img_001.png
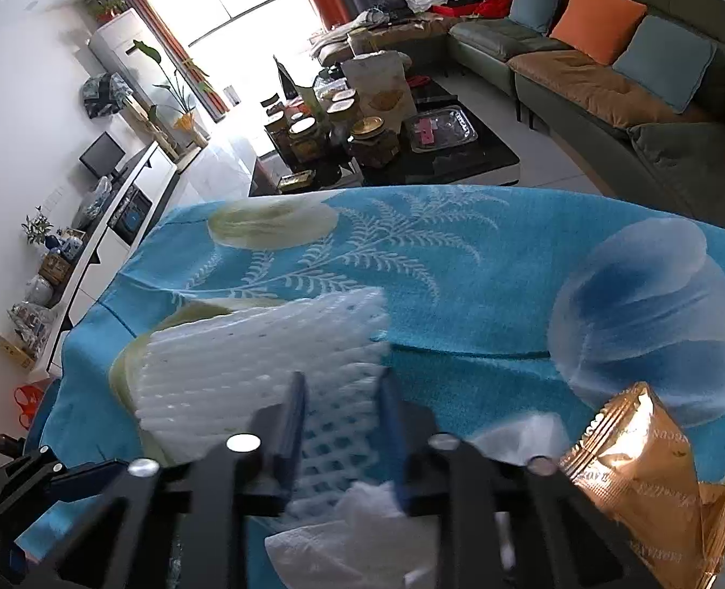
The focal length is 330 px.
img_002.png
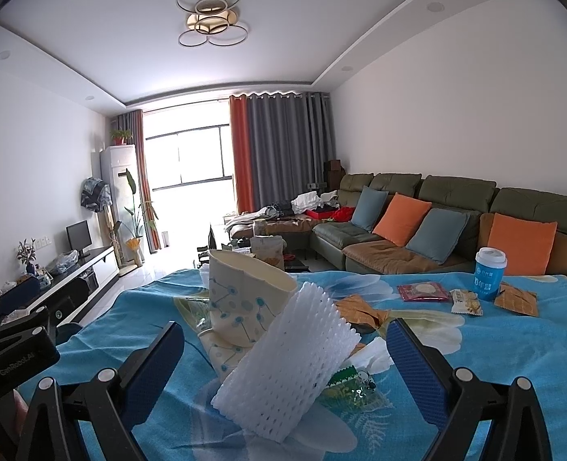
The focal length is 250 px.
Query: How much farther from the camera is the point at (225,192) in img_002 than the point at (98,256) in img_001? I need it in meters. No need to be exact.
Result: 2.61 metres
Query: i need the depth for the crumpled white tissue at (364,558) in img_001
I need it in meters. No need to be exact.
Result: 0.08 metres
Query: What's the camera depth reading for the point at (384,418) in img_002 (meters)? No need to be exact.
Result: 0.16 metres
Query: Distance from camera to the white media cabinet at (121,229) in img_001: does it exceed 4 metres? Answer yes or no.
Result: No
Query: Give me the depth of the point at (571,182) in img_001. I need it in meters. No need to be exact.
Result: 1.05 metres
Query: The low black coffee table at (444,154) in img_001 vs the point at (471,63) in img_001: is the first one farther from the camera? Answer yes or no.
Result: No
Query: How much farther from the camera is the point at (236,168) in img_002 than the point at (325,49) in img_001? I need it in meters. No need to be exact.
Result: 1.93 metres
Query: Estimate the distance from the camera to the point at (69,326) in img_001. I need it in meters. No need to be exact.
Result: 1.19 metres
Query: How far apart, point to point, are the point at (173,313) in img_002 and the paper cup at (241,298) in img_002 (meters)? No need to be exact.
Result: 0.20 metres
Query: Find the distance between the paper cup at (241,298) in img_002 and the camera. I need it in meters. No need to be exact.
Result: 0.24 metres
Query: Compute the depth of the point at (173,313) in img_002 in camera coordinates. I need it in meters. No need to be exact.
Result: 0.36 metres
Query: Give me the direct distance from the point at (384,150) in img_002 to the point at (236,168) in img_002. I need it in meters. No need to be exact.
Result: 2.19 metres
